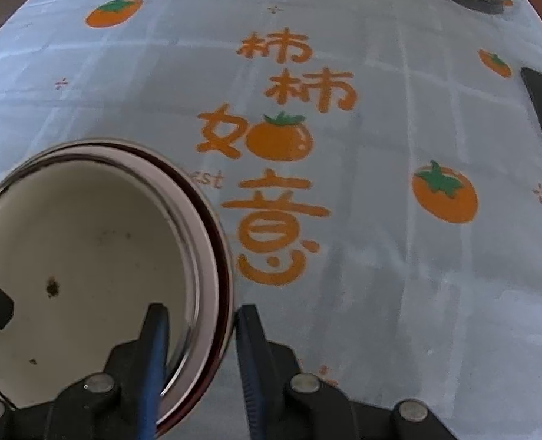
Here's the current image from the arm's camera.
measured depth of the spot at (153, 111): 320 millimeters
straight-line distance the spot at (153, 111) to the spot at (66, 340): 241 millimeters
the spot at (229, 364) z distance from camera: 221 millimeters
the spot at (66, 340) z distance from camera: 143 millimeters
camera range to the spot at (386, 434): 70 millimeters
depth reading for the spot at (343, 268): 249 millimeters
